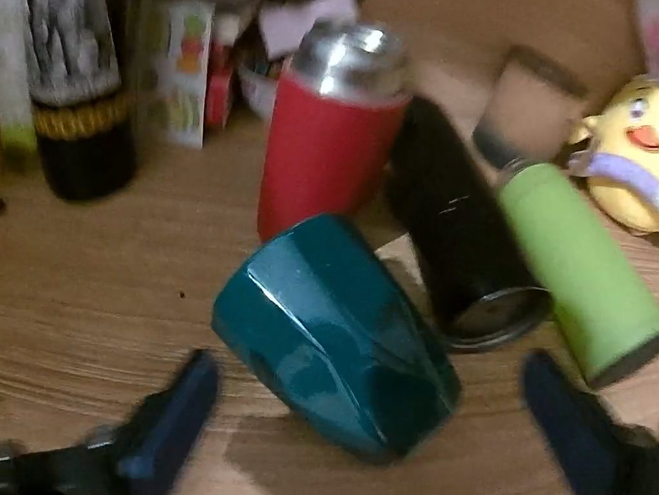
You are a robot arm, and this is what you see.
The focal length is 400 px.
(1) Were the two exactly the same model, which would appear tinier in this gripper's view, the yellow chick plush or the glossy dark teal faceted cup?
Solution: the yellow chick plush
(2) If this photo were rotated 360 degrees, which side would the yellow chick plush be on, right or left?
Solution: right
(3) If the yellow chick plush were moved to exactly where the glossy dark teal faceted cup is, would it look bigger in the photo?
Solution: yes
(4) The yellow chick plush gets reached by a sideways scan starting at the image centre if the scan goes which way, right or left?
Solution: right
